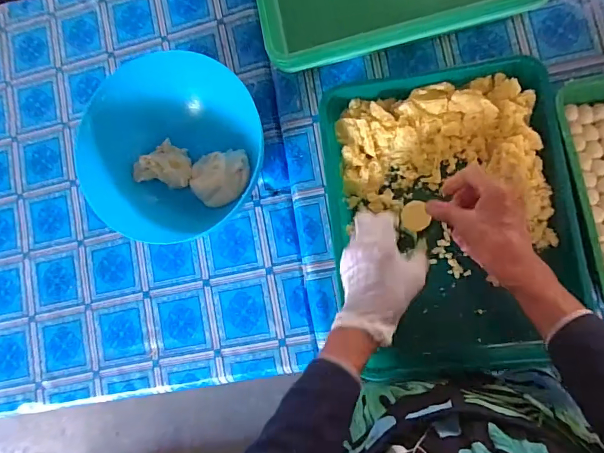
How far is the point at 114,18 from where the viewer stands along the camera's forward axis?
66.6cm

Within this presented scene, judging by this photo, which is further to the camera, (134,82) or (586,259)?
(134,82)

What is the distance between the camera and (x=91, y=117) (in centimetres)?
54.8

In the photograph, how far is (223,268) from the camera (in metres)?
0.60

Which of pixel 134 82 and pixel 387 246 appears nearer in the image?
pixel 387 246

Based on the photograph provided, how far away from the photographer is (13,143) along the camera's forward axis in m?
0.67

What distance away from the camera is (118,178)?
58.2 cm

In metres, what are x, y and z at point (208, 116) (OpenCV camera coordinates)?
(-0.127, -0.149, 0.567)

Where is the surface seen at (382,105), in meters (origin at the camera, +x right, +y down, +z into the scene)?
(0.101, -0.154, 0.528)

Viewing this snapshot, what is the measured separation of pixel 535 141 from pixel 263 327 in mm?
413

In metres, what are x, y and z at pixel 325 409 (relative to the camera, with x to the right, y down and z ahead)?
(0.022, 0.172, 0.392)

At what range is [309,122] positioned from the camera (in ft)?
1.87

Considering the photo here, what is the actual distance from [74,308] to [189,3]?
0.50 metres

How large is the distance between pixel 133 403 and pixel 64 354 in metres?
0.75

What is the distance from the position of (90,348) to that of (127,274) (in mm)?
125

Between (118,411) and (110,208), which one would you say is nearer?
(110,208)

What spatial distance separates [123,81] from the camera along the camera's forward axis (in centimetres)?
55.3

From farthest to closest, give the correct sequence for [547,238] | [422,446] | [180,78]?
[180,78] > [547,238] > [422,446]

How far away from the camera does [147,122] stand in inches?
23.10

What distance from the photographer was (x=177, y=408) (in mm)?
1320

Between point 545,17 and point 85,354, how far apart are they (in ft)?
2.60

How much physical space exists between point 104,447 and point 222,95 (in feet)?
4.03

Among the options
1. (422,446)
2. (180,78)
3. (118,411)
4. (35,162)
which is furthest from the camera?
(118,411)
